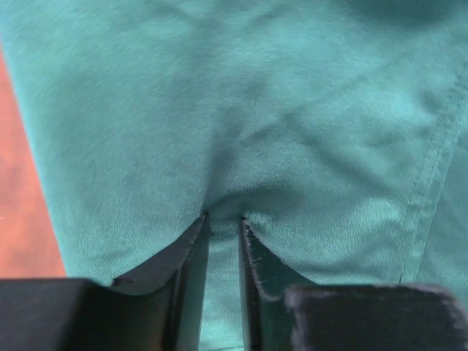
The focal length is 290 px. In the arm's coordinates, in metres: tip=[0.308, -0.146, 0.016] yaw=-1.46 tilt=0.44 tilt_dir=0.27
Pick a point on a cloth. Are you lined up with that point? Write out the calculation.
Cloth: at (234, 110)
Going straight down, the gripper lands at: (223, 224)
Offset right in the image: about 0.005 m
Offset up in the image: about 0.059 m
Image right, in the arm's axes = (cos(yaw), sin(yaw)) = (cos(-1.46), sin(-1.46)) = (0.111, -0.994)
Image up, in the arm's axes = (-sin(yaw), cos(yaw)) = (0.994, 0.111)
Move = offset right * image right + offset up * image up = 0.005 * (0.111, -0.994) + 0.059 * (0.994, 0.111) = (0.059, 0.002) m
New position = tip + move = (0.308, -0.146) + (0.059, 0.002) = (0.367, -0.144) m
Length of the move = sqrt(0.059^2 + 0.002^2) = 0.059 m
Lined up (within 0.02 m)? 0.059 >= 0.02, so no
